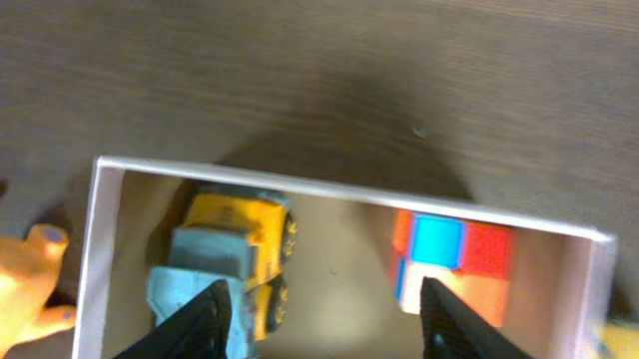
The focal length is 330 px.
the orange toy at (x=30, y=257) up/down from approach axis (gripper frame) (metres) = down 0.06
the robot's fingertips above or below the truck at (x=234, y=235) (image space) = below
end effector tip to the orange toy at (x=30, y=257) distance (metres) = 0.21
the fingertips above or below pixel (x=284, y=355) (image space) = above
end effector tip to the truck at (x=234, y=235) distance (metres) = 0.07
